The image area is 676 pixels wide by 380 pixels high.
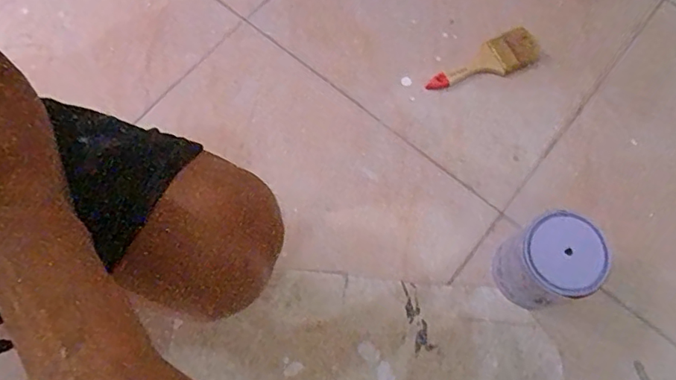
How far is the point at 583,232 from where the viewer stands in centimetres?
58.6

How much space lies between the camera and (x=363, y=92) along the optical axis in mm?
789

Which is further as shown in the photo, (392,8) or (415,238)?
(392,8)

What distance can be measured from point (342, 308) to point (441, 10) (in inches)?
19.91

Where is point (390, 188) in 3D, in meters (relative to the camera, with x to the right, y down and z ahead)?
(0.078, -0.001, 0.739)

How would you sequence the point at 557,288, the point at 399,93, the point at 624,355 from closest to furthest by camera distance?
1. the point at 557,288
2. the point at 624,355
3. the point at 399,93

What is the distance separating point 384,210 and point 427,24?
32.4 cm

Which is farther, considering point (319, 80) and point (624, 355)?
point (319, 80)

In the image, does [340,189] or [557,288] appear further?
[340,189]

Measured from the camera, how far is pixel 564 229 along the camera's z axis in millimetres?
589

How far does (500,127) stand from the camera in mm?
763

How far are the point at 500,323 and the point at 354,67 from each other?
1.439 feet

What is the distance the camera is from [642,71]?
0.817 meters

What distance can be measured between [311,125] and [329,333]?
30.5 centimetres

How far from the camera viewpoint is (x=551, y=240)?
1.931 feet

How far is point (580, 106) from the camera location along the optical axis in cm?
78.4

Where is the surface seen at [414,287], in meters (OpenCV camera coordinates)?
(0.104, 0.133, 0.682)

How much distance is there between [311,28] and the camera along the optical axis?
83.6 centimetres

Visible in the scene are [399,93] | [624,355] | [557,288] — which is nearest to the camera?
[557,288]

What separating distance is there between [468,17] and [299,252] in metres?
0.468

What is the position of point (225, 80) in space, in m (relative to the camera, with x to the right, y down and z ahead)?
(-0.171, -0.167, 0.792)

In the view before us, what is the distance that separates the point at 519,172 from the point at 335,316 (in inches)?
13.39

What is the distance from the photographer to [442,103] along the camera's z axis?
77.7 centimetres
